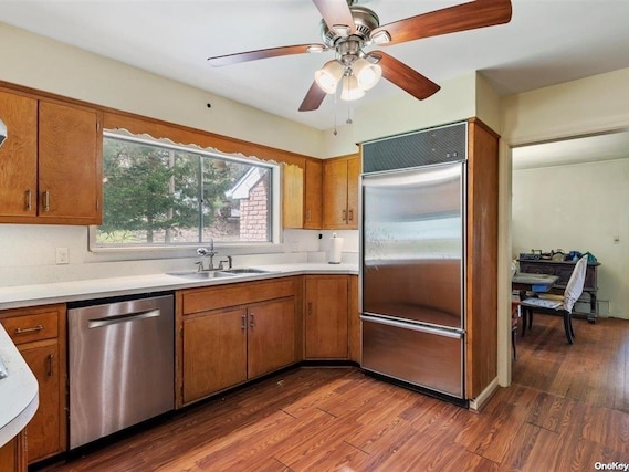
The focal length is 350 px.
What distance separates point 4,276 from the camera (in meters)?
2.04

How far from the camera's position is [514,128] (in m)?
2.89

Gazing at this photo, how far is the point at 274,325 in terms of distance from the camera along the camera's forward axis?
2947 millimetres

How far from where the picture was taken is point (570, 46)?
2190 mm

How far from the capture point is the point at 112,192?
2543mm

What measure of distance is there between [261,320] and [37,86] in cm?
217

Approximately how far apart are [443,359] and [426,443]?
672 millimetres

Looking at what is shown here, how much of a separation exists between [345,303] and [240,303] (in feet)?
3.42

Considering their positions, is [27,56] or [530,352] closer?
[27,56]

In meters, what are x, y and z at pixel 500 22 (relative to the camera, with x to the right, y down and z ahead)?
(0.71, -0.82, 1.35)

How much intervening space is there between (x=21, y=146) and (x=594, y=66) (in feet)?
12.1

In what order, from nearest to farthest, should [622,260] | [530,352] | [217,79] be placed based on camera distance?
[217,79]
[530,352]
[622,260]

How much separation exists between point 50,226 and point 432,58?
2.74m

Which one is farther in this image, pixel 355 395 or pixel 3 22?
pixel 355 395

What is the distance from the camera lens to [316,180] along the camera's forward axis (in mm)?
3941

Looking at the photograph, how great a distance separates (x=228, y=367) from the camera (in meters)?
2.59

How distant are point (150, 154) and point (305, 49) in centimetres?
176

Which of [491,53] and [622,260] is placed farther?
[622,260]

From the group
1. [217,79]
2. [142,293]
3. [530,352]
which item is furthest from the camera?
[530,352]

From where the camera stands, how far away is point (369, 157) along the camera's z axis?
3018 millimetres

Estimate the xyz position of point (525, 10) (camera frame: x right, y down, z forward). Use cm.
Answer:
(109, -117, 184)

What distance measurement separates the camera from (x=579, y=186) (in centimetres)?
564

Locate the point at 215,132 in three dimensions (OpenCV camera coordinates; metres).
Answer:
(-0.87, -0.91, 3.01)
